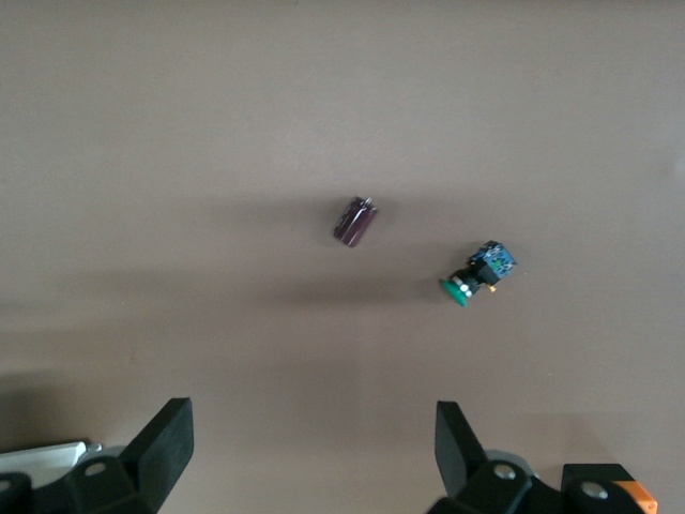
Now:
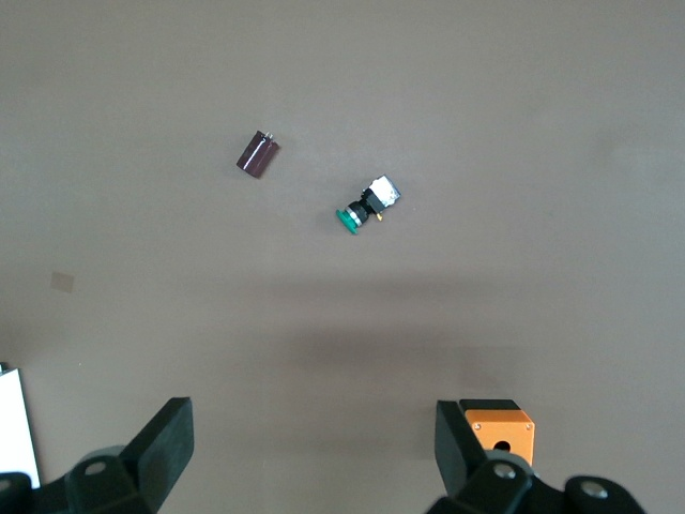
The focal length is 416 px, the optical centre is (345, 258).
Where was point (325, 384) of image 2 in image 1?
[424, 453]
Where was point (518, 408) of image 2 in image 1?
[632, 478]
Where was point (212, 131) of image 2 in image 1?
[301, 195]
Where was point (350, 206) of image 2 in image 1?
[459, 276]
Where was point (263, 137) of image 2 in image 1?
[363, 205]
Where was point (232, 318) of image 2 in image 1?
[326, 390]
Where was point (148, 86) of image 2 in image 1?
[227, 146]
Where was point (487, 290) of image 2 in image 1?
[599, 356]
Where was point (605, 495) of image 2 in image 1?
on the gripper
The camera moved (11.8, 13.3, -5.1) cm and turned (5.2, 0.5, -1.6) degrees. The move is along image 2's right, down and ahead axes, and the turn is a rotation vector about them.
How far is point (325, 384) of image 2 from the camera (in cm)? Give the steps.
Same point in image 1: (424, 453)
Lens distortion: small
Corrected for the turn = (424, 453) rotated by (-5.2, -0.5, 1.6) degrees = (418, 503)
Disparity in y = 503 - 384 = 119 px
Pixels from centre = 503 - 258 = 245 px
Depth = (focal length * move down - pixels from centre * move ahead) / disparity = (416 * 13.3 - 245 * (-5.1)) / 119 = (5532.8 - (-1249.5)) / 119 = 6782.3 / 119 = 57.0 cm
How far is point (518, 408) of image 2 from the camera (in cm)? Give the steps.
Same point in image 1: (632, 478)
Lens distortion: small
Corrected for the turn = (632, 478) rotated by (-5.2, -0.5, 1.6) degrees = (635, 536)
Disparity in y = 536 - 408 = 128 px
Pixels from centre = 536 - 258 = 278 px
Depth = (focal length * move down - pixels from centre * move ahead) / disparity = (416 * 13.3 - 278 * (-5.1)) / 128 = (5532.8 - (-1417.8)) / 128 = 6950.6 / 128 = 54.3 cm
